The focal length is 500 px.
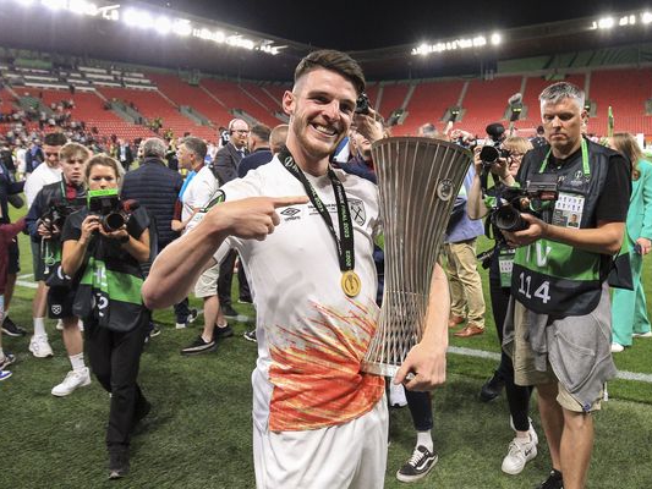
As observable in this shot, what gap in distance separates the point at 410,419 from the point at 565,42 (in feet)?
135

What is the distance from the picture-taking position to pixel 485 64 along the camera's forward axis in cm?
4490

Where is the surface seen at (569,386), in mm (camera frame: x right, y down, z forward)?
(1167, 683, 2386)

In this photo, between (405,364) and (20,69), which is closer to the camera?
(405,364)

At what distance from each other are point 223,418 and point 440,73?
49.5 meters

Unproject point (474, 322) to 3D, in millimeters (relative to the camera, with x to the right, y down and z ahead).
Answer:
(1559, 818, 5271)

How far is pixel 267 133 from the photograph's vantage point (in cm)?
548

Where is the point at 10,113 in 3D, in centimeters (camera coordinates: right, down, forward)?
(-1888, -787, 3076)

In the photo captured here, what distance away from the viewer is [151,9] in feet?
103

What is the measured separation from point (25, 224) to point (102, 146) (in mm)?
26185

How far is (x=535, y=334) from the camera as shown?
2566 millimetres

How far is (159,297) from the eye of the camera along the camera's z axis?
1.23 m

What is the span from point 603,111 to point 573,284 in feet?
138

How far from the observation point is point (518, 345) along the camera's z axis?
2.70m

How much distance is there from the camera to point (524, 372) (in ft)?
8.74

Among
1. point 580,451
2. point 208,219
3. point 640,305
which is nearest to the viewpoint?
point 208,219

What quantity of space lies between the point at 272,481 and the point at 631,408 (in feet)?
10.6

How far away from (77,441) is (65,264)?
1.23m

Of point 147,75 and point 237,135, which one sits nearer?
point 237,135

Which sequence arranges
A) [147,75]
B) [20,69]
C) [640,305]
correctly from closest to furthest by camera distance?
[640,305] → [20,69] → [147,75]

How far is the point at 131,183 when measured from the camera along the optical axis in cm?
509

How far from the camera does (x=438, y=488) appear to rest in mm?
2897

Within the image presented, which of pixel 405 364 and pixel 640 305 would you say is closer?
pixel 405 364
